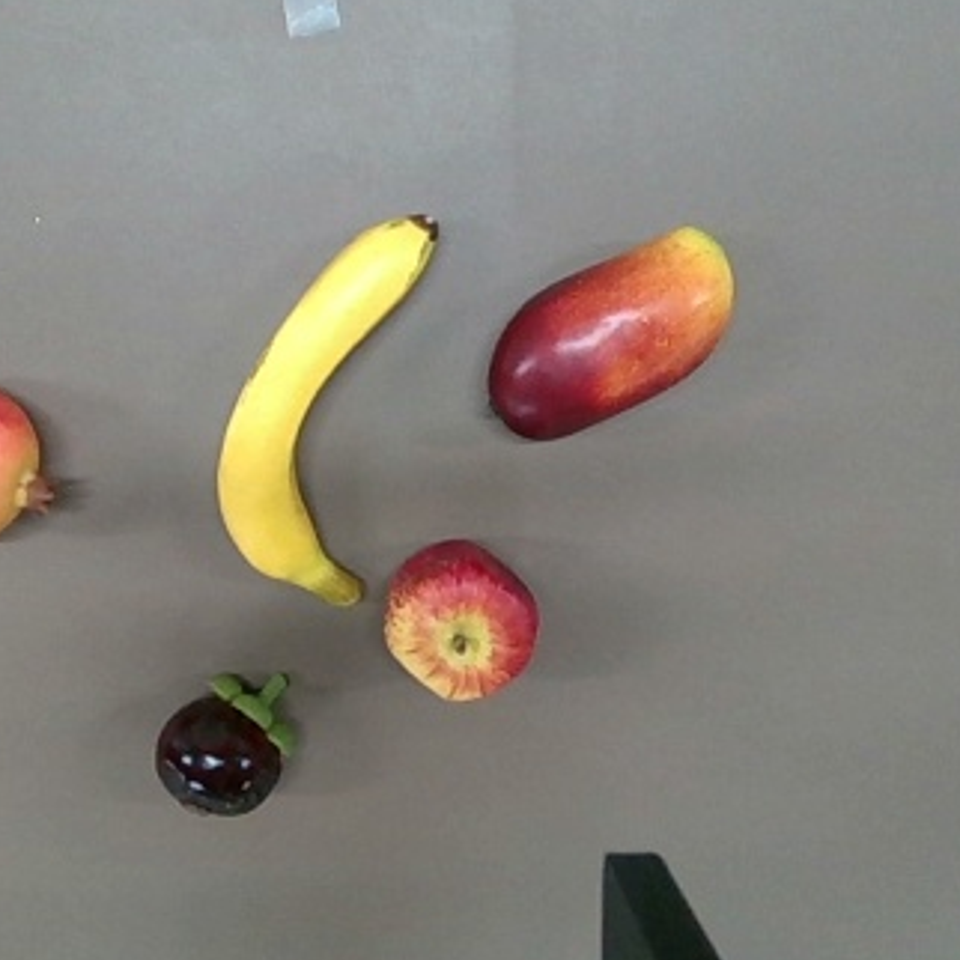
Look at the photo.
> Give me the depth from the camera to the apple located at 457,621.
The depth is 51.7 cm.
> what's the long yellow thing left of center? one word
Banana
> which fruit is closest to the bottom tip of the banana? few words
the red-and-yellow apple
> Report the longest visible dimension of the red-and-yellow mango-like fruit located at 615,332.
11.9 cm or so.
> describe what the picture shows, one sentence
Several fruits, including a banana, an apple, a mangosteen and a red-and-yellow mango-like fruit, are spread out on a gray surface, with another fruit cut off at the left edge and a dark gripper finger at the bottom.
